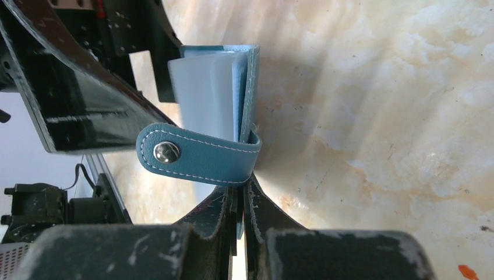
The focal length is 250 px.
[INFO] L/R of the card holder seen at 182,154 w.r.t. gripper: Left.
